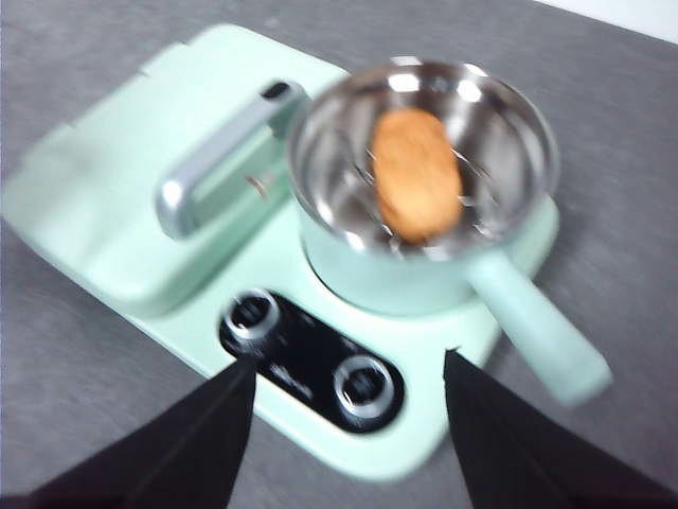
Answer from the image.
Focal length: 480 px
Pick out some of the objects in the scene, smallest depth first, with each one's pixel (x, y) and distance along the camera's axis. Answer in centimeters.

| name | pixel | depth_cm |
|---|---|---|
| mint green toy stove | [361, 391] | 27.3 |
| orange toy food | [418, 182] | 27.5 |
| mint green pot | [507, 152] | 30.0 |

